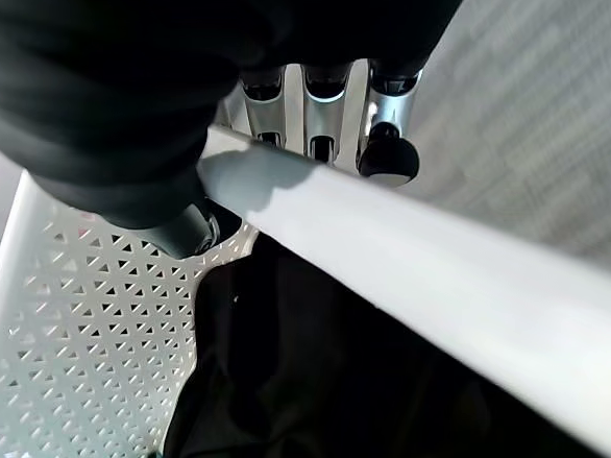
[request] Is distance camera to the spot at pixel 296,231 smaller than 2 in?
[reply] no
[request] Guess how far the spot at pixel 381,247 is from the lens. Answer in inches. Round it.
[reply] It's about 3 in away.
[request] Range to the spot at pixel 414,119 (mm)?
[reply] It's 975 mm away.
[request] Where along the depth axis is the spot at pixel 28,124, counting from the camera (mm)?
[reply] The camera is 49 mm from the spot at pixel 28,124.
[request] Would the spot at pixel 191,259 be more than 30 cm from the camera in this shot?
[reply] no
